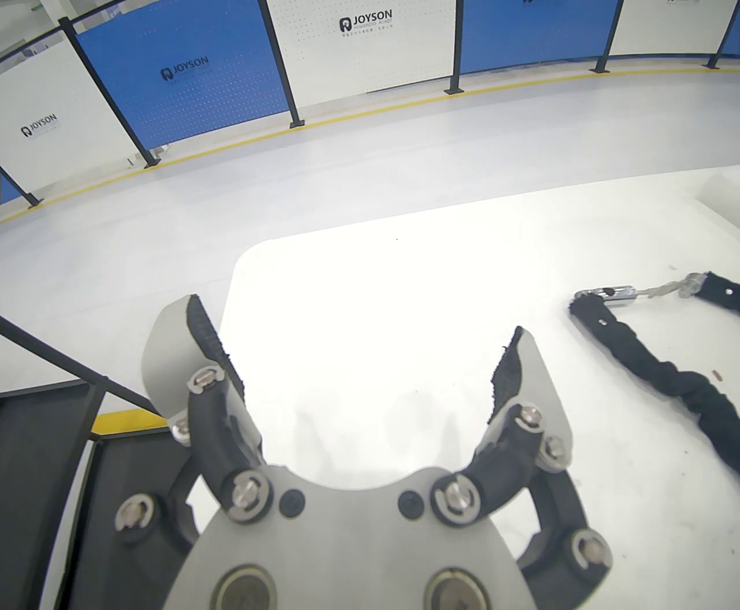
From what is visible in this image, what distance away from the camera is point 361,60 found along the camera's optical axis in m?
2.06

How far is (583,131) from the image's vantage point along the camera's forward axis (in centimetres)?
166.1

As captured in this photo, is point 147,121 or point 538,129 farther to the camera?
point 147,121

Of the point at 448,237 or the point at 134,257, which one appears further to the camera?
the point at 134,257

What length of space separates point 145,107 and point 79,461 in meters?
2.72

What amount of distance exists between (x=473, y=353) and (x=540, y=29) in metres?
3.27

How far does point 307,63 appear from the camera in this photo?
6.625 ft

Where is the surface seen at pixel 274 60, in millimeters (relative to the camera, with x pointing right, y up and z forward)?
(-588, 1863, 1959)

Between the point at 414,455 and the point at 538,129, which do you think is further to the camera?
the point at 538,129

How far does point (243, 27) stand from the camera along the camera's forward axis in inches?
69.87

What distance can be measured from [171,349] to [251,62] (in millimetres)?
2713

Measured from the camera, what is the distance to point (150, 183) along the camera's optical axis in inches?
84.33

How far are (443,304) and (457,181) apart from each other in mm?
1503

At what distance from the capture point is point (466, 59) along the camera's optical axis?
84.39 inches

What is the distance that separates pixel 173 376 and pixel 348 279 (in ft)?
0.87

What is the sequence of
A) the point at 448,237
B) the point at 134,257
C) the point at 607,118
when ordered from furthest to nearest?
the point at 607,118, the point at 134,257, the point at 448,237

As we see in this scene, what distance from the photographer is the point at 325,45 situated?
195.0cm

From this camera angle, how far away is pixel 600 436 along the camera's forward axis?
200 mm

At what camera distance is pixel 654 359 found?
214 millimetres

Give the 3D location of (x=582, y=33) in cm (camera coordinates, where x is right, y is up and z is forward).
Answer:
(196.6, 237.8, 207.0)

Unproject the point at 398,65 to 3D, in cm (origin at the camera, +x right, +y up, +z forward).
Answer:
(35.9, 195.9, 211.4)

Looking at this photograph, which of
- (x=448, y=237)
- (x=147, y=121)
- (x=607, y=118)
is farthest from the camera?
(x=147, y=121)

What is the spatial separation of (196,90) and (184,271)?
1.64m
